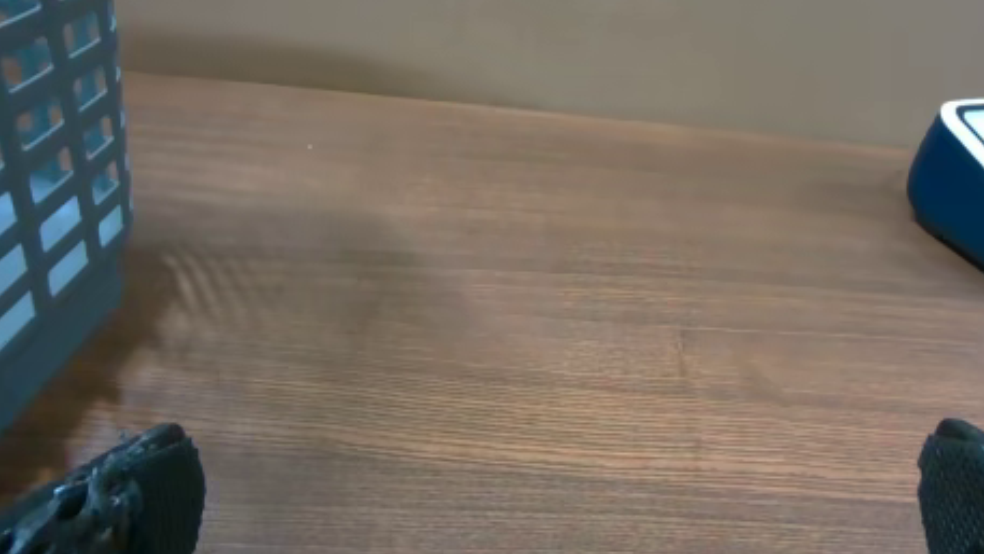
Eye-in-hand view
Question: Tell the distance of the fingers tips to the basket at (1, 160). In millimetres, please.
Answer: 248 millimetres.

